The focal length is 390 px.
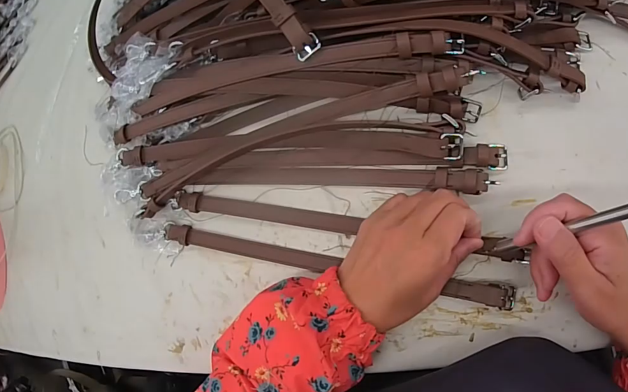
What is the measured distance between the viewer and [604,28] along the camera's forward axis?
0.266 metres

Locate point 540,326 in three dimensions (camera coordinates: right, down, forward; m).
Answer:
(0.188, 0.109, 0.275)

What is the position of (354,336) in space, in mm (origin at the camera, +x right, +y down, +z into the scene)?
(27, 102, 269)

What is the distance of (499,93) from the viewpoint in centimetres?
29.8

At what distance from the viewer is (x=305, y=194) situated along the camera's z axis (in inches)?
13.91

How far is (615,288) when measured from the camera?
188 mm

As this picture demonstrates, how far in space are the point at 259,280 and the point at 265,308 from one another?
6.3 centimetres

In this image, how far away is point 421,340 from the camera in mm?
309

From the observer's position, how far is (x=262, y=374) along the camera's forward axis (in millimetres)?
274

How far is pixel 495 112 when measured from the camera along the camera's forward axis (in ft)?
0.989

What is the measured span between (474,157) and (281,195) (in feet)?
0.570

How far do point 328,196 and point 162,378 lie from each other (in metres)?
0.453

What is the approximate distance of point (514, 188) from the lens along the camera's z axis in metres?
0.293

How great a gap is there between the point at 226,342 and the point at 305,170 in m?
0.166

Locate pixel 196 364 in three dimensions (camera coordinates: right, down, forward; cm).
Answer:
(-13.4, 17.1, 37.8)

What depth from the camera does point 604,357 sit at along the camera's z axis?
0.250m

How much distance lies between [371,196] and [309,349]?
139 millimetres

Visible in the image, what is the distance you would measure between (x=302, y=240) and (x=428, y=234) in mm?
129
